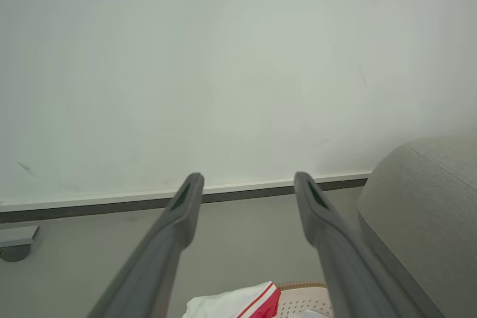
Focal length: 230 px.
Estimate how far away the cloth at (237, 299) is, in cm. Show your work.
True size: about 14.5 cm
Opposite edges: (191, 299), (278, 299)
Apparent size = 278 - 191 = 87 px
Distance from the camera = focal length * true size / apparent size = 230 * 14.5 / 87 = 38.3 cm
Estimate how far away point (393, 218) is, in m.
0.508
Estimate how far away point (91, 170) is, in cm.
60.2
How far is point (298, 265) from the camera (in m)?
0.593
